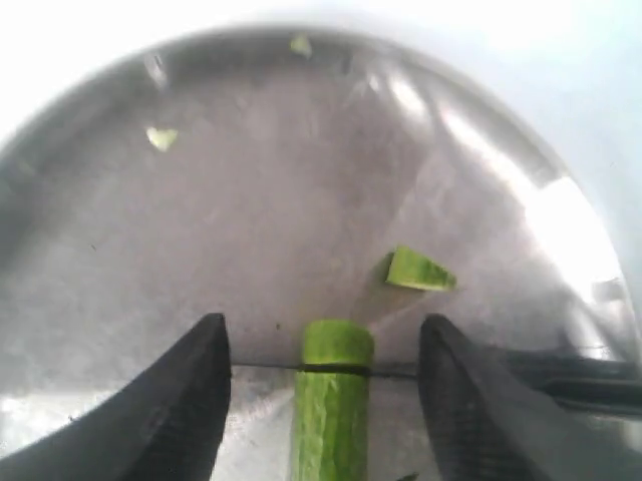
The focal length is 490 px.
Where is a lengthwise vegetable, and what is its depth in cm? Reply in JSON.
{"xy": [331, 411], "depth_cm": 15.9}
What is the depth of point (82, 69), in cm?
19.0
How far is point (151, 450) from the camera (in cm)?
6.9
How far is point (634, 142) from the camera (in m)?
0.230
